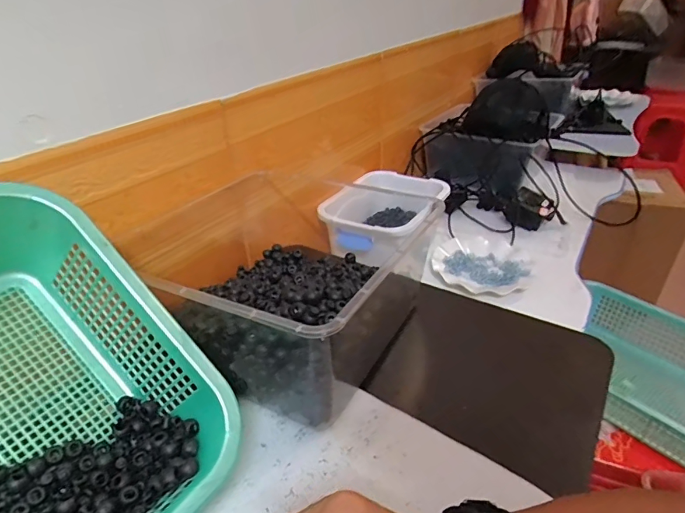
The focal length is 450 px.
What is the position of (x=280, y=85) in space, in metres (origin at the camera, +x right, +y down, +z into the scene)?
(-0.096, -0.264, 0.686)

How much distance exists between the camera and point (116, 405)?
0.41 metres

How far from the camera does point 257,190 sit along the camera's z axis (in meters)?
0.70

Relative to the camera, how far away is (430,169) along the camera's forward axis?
1.31 metres

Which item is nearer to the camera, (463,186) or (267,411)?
(267,411)

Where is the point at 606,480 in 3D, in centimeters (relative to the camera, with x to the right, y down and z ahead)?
(45.3, 38.5, 76.4)

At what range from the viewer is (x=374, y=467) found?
1.314 feet

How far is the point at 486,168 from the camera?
1161 mm

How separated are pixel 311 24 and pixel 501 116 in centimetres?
123.4

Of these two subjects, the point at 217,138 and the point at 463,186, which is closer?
the point at 217,138

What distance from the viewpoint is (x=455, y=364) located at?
52.3 cm

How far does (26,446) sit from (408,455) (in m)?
0.33

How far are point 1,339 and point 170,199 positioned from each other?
0.787ft

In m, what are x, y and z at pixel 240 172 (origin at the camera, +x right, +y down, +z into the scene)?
(-0.154, -0.127, 0.674)

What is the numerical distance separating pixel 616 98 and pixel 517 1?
2.572ft

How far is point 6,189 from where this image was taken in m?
0.36

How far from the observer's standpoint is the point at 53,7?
1.17 metres

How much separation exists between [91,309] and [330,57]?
1.90 m

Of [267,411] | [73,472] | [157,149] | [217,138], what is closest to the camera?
[73,472]

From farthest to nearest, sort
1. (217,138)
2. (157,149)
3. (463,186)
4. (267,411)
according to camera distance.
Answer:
(463,186)
(217,138)
(157,149)
(267,411)

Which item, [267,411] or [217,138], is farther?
[217,138]

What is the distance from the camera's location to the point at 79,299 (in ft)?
1.36

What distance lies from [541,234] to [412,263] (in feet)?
1.26
